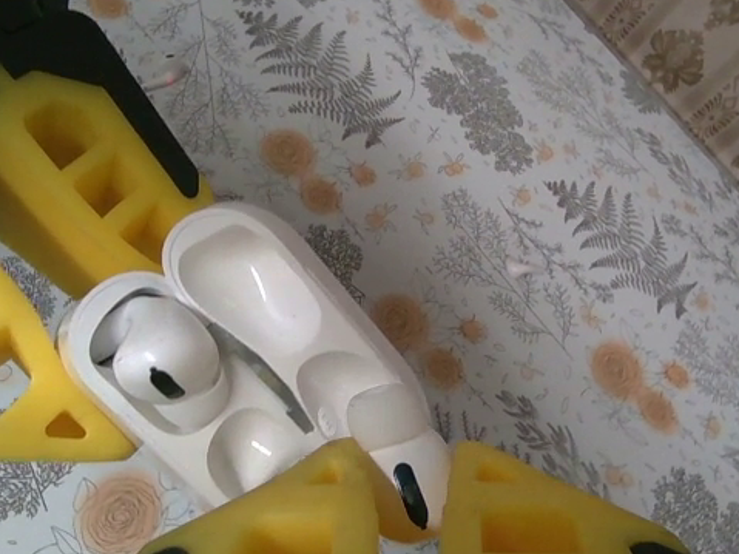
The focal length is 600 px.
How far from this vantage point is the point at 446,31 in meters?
0.544

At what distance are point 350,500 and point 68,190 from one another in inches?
2.79

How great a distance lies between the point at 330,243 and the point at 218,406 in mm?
320

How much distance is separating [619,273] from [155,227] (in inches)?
17.43

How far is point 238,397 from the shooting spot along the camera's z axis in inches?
4.12

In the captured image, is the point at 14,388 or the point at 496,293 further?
the point at 496,293

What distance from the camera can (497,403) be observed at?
0.406 m

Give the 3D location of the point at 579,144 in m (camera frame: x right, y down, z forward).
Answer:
(0.191, -0.121, 0.535)

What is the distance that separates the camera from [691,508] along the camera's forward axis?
1.364 feet

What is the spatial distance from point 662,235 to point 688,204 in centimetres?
5.8

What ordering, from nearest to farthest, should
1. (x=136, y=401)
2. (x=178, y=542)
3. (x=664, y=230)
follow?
(x=178, y=542)
(x=136, y=401)
(x=664, y=230)

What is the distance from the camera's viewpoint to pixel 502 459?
0.084 m

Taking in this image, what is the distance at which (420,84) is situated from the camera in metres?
0.506

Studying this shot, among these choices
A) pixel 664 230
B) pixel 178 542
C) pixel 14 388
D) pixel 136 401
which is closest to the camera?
pixel 178 542

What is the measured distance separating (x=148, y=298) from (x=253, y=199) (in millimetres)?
323

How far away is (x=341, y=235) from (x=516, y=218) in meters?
0.148

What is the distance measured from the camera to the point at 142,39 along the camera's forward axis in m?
0.442

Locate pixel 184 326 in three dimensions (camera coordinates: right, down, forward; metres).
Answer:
(-0.029, 0.008, 0.095)

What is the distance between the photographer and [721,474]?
434 millimetres

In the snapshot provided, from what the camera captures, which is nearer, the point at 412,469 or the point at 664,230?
the point at 412,469

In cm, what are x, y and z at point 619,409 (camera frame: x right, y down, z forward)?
(18.1, 9.6, 43.1)

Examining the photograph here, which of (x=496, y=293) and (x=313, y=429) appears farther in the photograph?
(x=496, y=293)

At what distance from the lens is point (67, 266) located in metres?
0.117
